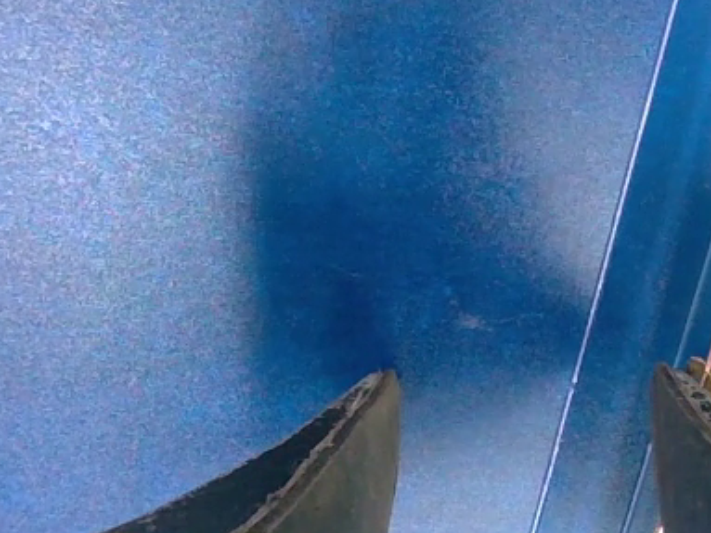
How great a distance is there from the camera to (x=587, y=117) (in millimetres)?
143

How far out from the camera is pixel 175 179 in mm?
143

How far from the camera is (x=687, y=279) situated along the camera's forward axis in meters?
0.153

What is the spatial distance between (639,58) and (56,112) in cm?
9.8

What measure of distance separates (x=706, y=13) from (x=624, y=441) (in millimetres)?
87

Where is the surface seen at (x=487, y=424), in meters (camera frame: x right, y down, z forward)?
(0.026, 0.032, 0.158)

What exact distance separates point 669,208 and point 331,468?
0.087 metres

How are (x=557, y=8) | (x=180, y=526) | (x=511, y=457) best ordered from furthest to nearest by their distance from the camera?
1. (x=511, y=457)
2. (x=557, y=8)
3. (x=180, y=526)

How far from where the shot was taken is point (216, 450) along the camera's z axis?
156 mm

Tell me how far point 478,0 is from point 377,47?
0.74 inches

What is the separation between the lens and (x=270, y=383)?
153mm

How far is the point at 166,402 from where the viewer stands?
0.502 ft

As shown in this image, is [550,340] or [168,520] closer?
[168,520]

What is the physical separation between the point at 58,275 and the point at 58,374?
0.018m

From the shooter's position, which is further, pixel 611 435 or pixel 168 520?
pixel 611 435

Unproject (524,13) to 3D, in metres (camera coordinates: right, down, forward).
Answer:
(0.029, -0.044, 0.138)

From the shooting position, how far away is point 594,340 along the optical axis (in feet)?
0.509

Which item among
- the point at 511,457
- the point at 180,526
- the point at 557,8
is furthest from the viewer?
the point at 511,457

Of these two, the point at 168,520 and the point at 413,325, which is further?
the point at 413,325

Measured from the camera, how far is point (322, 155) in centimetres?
14.3

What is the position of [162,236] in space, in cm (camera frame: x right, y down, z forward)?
(-3.1, -0.5, 14.5)

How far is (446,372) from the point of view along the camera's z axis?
0.508 feet
